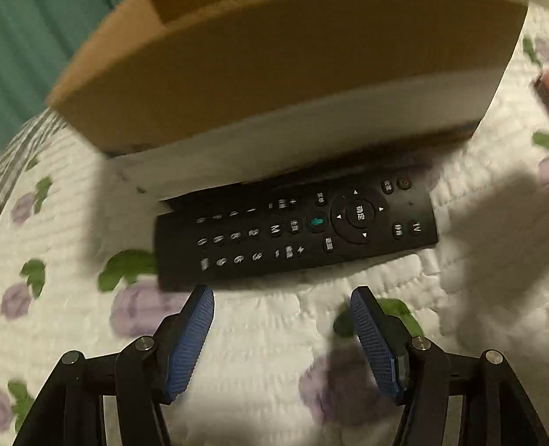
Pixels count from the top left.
**Question:** depth from camera for pixel (290, 120)
Give it in inches. Round it.
**Answer:** about 4 inches

**Question:** Work out how far the open cardboard box at (291, 66) is from the camera's viewpoint. Give it in inches. Round it.
**Answer:** about 3 inches

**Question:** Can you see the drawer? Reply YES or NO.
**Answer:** NO

**Question:** At what distance from the camera does the black remote control at (295, 233) appear (inches)? Round it.
**Answer:** about 5 inches

